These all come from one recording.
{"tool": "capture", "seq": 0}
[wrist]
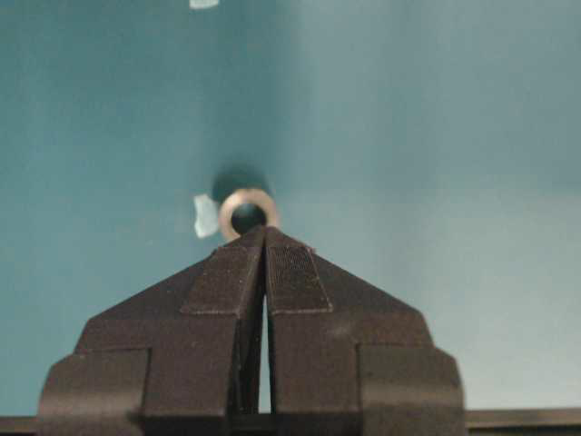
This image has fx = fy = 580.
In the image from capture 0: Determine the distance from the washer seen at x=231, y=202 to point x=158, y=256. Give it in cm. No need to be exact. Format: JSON {"answer_cm": 4}
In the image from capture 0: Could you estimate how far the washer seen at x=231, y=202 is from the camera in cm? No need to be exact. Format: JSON {"answer_cm": 23}
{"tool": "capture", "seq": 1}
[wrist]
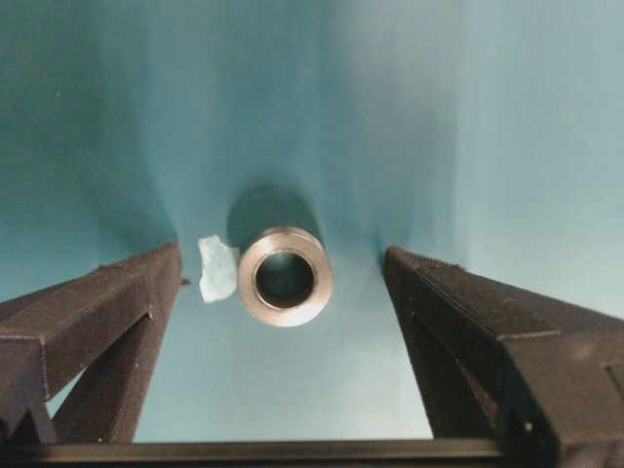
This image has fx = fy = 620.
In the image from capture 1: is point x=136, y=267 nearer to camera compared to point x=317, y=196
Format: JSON {"answer": true}
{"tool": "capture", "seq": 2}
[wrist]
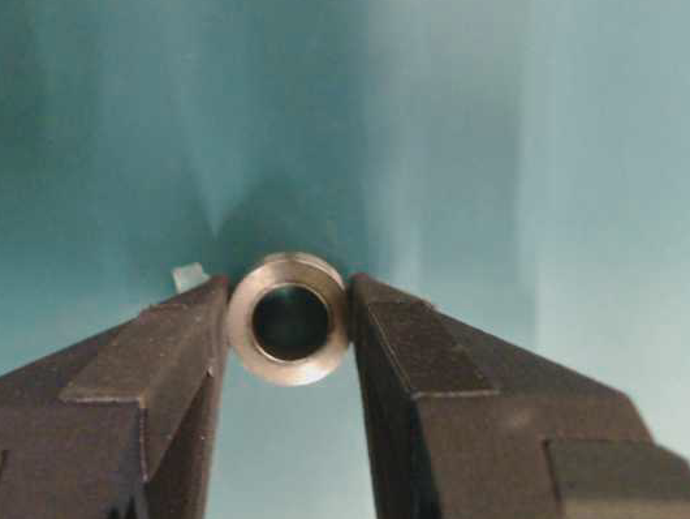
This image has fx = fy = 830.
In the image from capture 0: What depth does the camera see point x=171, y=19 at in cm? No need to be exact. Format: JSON {"answer_cm": 24}
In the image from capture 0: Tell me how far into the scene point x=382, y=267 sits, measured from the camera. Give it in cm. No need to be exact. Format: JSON {"answer_cm": 26}
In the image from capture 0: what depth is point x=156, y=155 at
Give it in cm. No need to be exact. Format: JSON {"answer_cm": 24}
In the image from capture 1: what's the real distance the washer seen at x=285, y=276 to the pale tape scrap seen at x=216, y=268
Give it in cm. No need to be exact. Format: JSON {"answer_cm": 2}
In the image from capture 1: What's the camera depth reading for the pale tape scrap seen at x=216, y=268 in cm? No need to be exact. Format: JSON {"answer_cm": 17}
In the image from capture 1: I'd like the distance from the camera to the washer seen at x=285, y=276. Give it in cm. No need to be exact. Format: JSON {"answer_cm": 17}
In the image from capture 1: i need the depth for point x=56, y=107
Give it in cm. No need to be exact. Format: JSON {"answer_cm": 16}
